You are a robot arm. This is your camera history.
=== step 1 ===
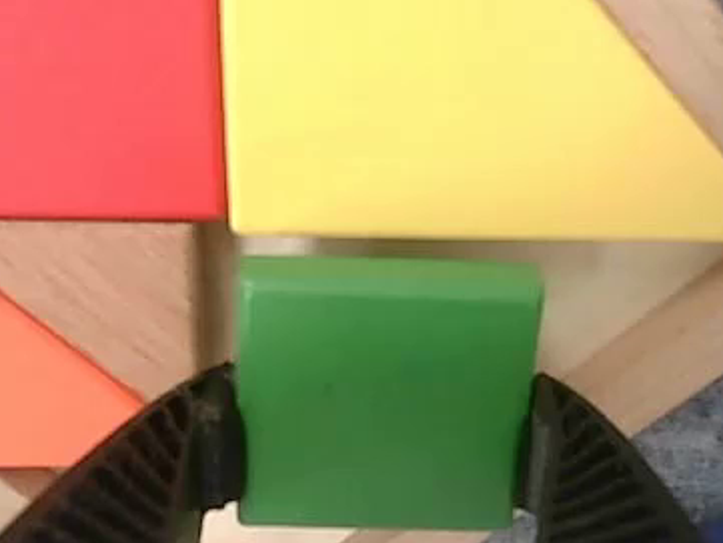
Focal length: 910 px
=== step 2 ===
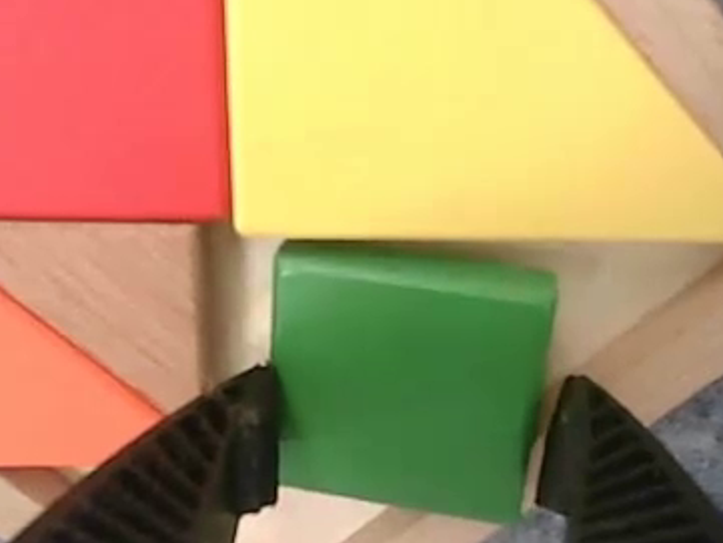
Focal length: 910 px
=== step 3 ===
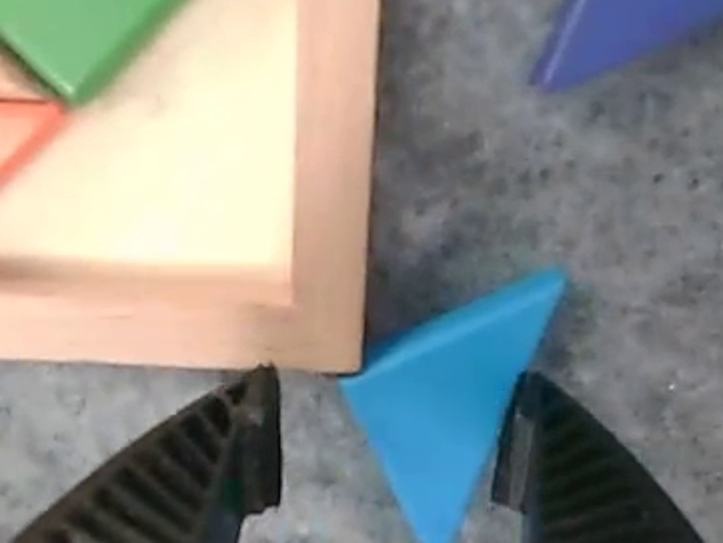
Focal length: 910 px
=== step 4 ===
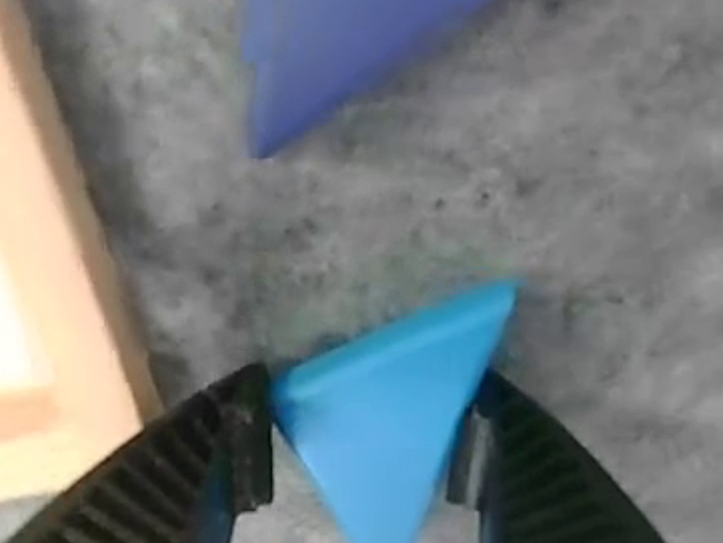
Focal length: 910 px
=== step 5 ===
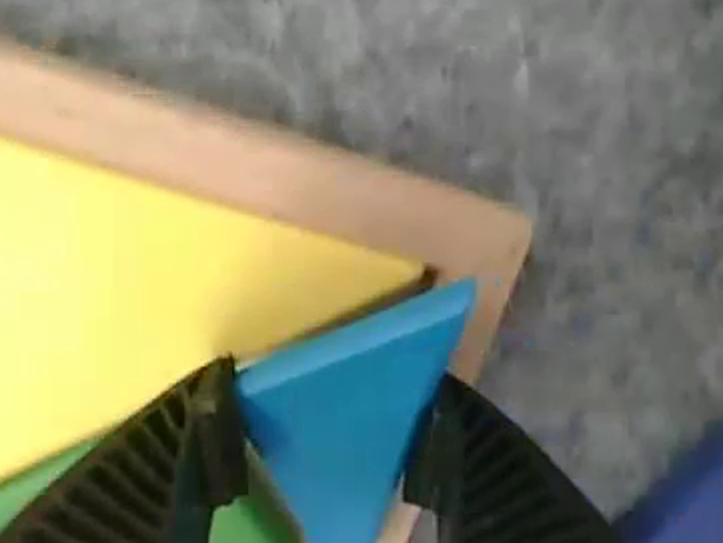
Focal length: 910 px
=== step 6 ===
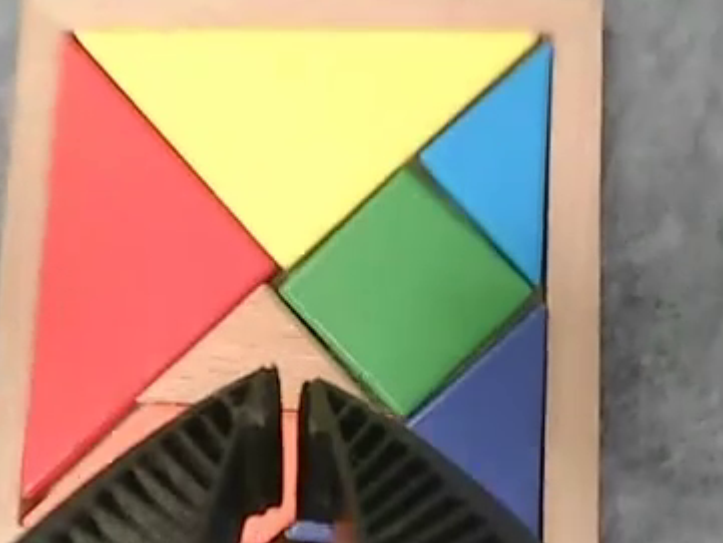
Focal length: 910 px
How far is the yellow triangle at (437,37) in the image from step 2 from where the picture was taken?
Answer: Roughly 0.107 metres.
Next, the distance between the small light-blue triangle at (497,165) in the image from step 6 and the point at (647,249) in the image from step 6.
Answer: My estimate is 0.034 metres.
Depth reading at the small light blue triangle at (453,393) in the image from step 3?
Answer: It's about 0.130 metres away.
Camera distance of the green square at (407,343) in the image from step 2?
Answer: Roughly 0.119 metres.
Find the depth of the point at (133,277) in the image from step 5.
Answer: The point at (133,277) in the image from step 5 sits about 0.124 metres away.
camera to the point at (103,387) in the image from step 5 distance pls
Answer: It's about 0.130 metres away.
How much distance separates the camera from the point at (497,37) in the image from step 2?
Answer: About 0.108 metres from the camera.
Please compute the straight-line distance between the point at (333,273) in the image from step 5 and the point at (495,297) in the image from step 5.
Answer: Roughly 0.023 metres.
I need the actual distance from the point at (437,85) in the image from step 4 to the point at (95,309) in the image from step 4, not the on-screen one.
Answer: Around 0.048 metres.
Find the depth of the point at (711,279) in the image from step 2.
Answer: Its depth is about 0.132 metres.
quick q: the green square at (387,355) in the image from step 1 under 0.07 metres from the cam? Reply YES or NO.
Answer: NO
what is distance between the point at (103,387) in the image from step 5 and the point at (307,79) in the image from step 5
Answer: About 0.053 metres, straight-line.
